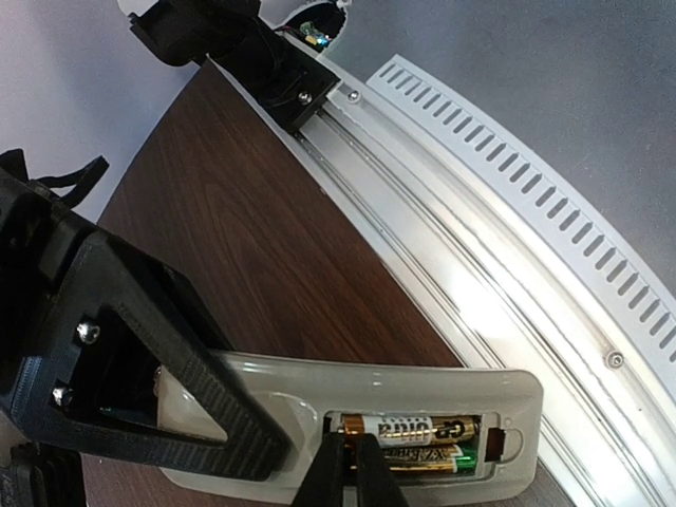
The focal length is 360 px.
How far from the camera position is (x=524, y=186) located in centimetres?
20.8

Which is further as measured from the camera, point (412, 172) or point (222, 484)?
point (412, 172)

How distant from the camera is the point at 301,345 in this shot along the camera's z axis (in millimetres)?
268

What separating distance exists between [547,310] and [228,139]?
33.7 cm

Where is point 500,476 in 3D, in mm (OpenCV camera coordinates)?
(51, 70, 96)

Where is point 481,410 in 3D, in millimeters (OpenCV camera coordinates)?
(42, 45, 98)

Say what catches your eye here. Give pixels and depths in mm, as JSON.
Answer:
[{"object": "remote control", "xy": [423, 386], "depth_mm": 98}, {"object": "slotted aluminium rail", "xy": [507, 211], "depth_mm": 212}]

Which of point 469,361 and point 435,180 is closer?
point 469,361

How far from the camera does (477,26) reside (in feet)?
0.778

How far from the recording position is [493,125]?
223mm

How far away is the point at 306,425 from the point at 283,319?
0.188 meters

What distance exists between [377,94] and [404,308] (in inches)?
6.89

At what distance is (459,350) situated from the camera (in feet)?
0.700

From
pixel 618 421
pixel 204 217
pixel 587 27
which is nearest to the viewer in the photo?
pixel 618 421

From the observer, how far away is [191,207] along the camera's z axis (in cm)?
36.1

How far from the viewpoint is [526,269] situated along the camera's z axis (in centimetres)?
20.1

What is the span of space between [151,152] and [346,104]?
31.6cm

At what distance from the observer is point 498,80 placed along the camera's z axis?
22.5cm
